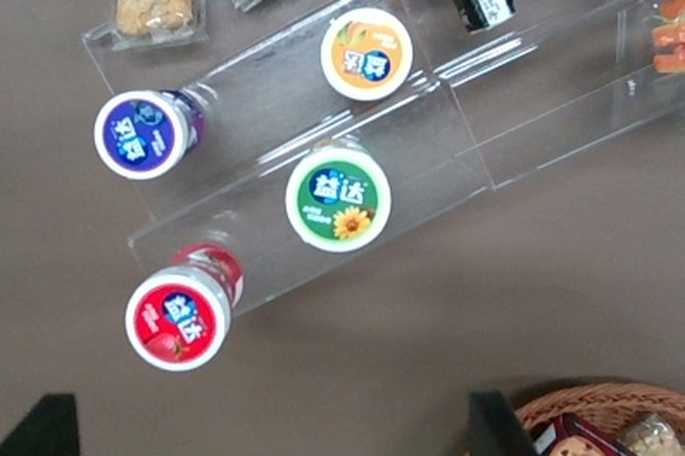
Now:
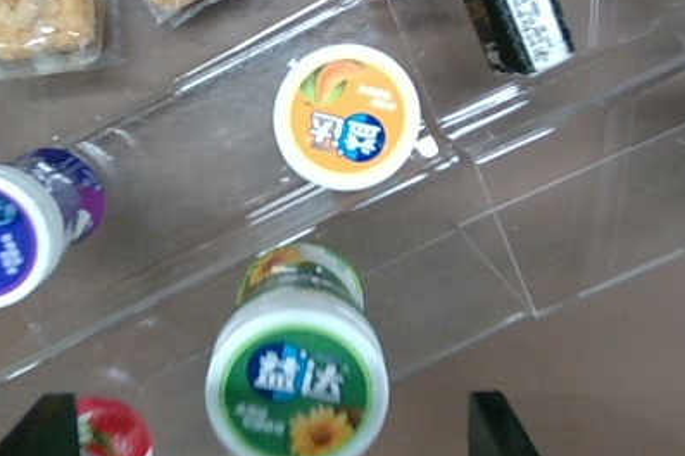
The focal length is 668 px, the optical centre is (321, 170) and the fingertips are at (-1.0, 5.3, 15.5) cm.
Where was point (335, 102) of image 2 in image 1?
[359, 43]
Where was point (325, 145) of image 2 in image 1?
[353, 71]
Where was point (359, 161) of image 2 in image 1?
[374, 81]
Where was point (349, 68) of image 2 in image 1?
[368, 23]
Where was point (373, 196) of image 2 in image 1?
[383, 108]
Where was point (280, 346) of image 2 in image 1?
[328, 171]
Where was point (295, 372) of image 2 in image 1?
[337, 186]
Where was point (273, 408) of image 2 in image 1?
[324, 208]
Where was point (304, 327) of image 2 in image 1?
[341, 159]
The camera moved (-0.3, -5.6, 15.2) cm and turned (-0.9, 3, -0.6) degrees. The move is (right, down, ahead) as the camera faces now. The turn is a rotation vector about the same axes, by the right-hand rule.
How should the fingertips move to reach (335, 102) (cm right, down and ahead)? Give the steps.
Same point in image 1: (359, 43)
Lens distortion: small
With the camera's turn undone = (359, 43) rotated by (0.9, -3, 0.6) degrees = (325, 33)
Shift in y = 33 - 102 = -69 px
Pixels from centre = 33 - 170 = -137 px
Depth = (focal length * move down - pixels from centre * move ahead) / shift = (668 * (-5.6) - (-137) * 15.2) / (-69) = (-3740.8 - (-2082.4)) / (-69) = -1658.4 / (-69) = 24.0 cm
Right of the camera = (x - centre x) * depth / focal length = (335 - 321) * 24.0 / 668 = 0.5 cm
Down from the camera = (y - centre y) * depth / focal length = (102 - 170) * 24.0 / 668 = -2.4 cm
Offset = (right, down, depth) - fingertips = (0.5, -2.4, 24.0) - (-1.0, 5.3, 15.5) = (1.5, -7.7, 8.5) cm
Between the fingers? no
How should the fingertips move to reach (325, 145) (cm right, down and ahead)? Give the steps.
Same point in image 1: (353, 71)
Lens distortion: small
With the camera's turn undone = (353, 71) rotated by (0.9, -3, 0.6) degrees = (319, 61)
Shift in y = 61 - 145 = -84 px
Pixels from centre = 61 - 170 = -109 px
Depth = (focal length * move down - pixels from centre * move ahead) / shift = (668 * (-5.6) - (-109) * 15.2) / (-84) = (-3740.8 - (-1656.8)) / (-84) = -2084 / (-84) = 24.8 cm
Right of the camera = (x - centre x) * depth / focal length = (325 - 321) * 24.8 / 668 = 0.1 cm
Down from the camera = (y - centre y) * depth / focal length = (145 - 170) * 24.8 / 668 = -0.9 cm
Offset = (right, down, depth) - fingertips = (0.1, -0.9, 24.8) - (-1.0, 5.3, 15.5) = (1.1, -6.2, 9.3) cm
Between the fingers? no
